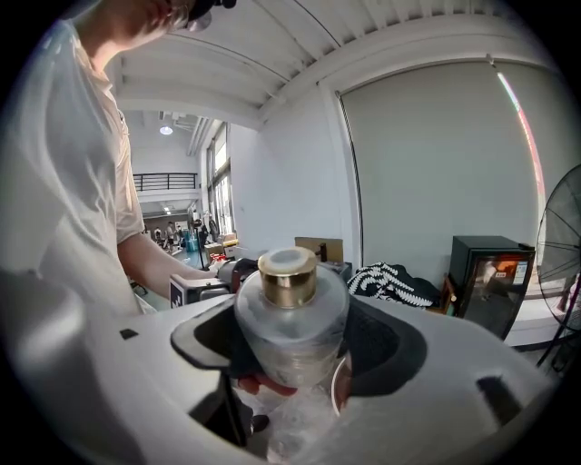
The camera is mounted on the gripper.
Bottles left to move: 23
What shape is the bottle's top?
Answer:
It is round, like a short cylinder.
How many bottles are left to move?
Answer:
There are 23 bottles left to move.
Let me know the depth of the spot at (192, 155). In m, please. Round it. Digits only.
Answer:
5.5
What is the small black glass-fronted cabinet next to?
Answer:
It is next to a black and white patterned cloth.
Measure how far the spot at (263, 129) and the gold cap @ (289, 278) are from each other. In m, please. Round it. Digits only.
Answer:
2.5
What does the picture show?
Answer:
A wide-angle view from a gripper shows a clear bottle with a gold-coloured neck held up close, with a person in a white shirt on the left and a bright room behind.
